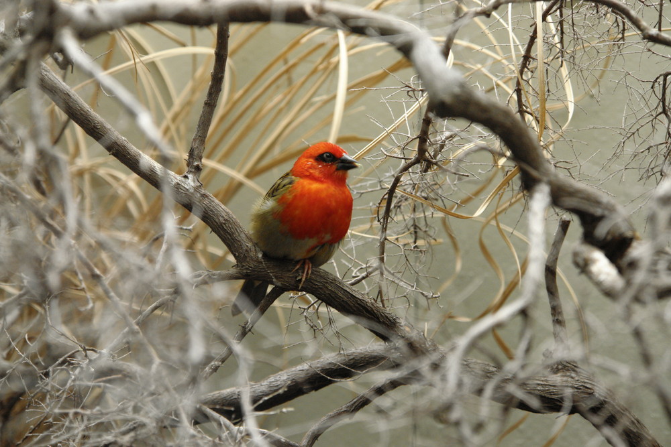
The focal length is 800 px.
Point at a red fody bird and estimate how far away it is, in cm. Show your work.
Location: (301, 216)
Edges: (237, 313), (341, 149)
Size in pixels = √((341 − 237)² + (313 − 149)²) = 194 px
Physical size ≈ 12.8 cm
Distance from the camera = focal length × physical size ÷ size in pixels = 800 × 12.8 ÷ 194 = 52.8 cm
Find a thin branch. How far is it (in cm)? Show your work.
Location: (209, 103)
Edges: (189, 177), (227, 21)
Size in pixels = √((227 − 189)² + (177 − 21)²) = 161 px
Physical size ≈ 9.0 cm
Distance from the camera = focal length × physical size ÷ size in pixels = 800 × 9.0 ÷ 161 = 44.7 cm
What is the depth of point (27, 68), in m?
0.32
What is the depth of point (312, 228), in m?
0.51
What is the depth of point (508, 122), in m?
0.35
